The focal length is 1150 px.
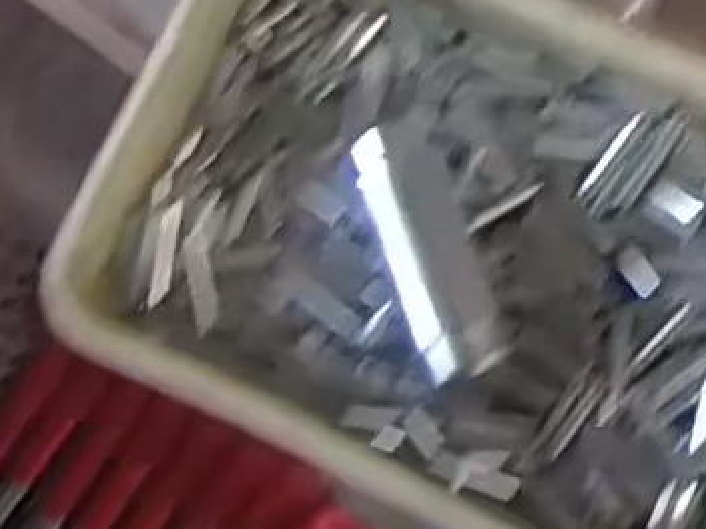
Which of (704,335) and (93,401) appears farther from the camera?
(93,401)

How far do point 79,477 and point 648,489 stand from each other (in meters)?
0.629

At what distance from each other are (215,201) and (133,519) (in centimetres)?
59.0

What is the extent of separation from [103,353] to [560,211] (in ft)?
0.438

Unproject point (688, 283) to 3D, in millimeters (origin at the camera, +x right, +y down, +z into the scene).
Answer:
(92, 5, 320)

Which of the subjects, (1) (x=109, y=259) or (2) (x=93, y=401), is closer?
(1) (x=109, y=259)

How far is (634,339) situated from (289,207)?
0.104 m

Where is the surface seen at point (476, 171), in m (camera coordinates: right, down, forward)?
(0.035, -0.026, 0.328)

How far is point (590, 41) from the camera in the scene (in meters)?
0.311

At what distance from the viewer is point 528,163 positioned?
0.332m

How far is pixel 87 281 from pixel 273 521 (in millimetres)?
549

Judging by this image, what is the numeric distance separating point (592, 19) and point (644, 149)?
40 mm

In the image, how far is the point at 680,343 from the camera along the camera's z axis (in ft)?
1.059

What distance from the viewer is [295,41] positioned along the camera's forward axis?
0.336 meters

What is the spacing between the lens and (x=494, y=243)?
0.336m

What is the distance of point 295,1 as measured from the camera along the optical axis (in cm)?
34.2

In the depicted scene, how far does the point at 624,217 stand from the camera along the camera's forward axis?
32.7cm

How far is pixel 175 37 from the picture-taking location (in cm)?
31.2

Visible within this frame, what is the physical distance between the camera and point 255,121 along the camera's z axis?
33.4 cm

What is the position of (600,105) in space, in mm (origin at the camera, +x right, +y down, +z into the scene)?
(70, -45, 333)

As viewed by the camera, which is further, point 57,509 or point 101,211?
point 57,509
